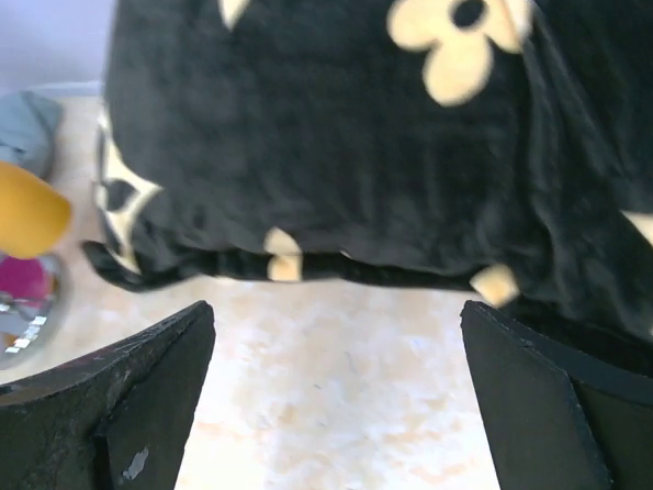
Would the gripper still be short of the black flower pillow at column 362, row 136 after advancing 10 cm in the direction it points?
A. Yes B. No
A
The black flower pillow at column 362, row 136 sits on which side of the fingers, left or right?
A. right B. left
A
